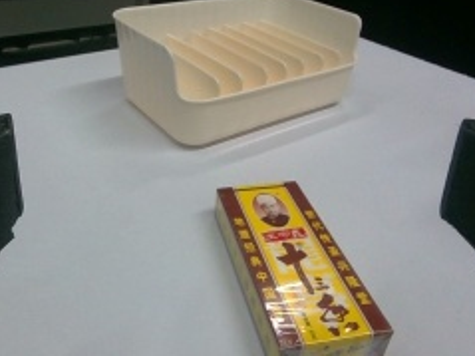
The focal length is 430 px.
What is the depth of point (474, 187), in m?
0.08
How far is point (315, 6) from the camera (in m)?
0.49
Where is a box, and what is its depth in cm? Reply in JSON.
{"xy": [318, 317], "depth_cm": 21.2}
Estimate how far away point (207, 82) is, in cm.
37.5
